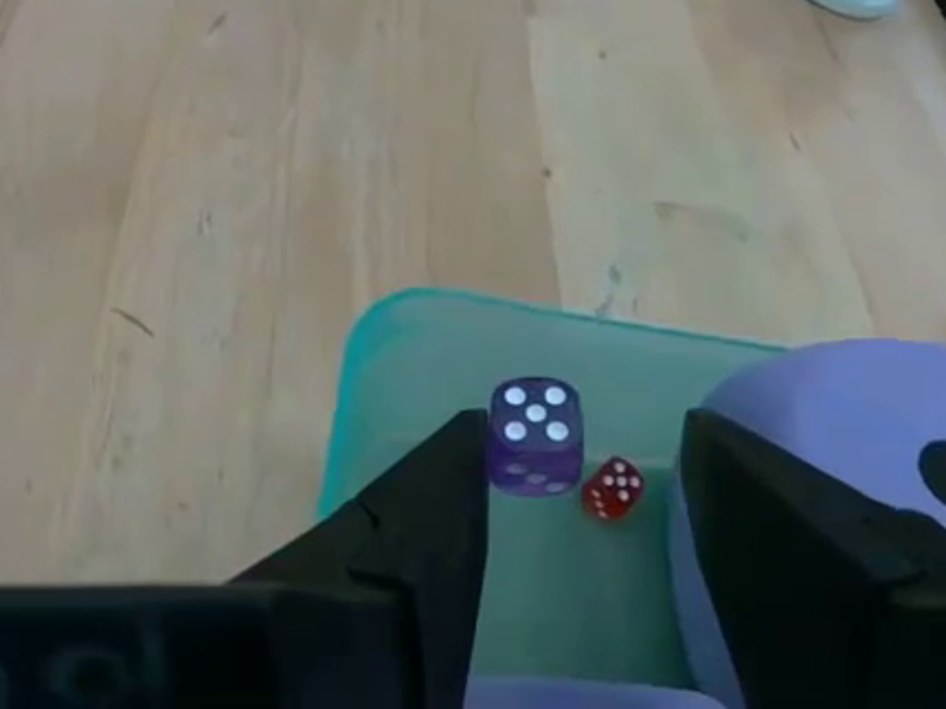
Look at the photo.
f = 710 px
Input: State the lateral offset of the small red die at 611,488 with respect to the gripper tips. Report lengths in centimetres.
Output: 1.6 cm to the right
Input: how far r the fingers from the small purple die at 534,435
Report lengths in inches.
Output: 0.5 in
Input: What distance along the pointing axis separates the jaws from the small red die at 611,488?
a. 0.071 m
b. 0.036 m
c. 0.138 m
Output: a
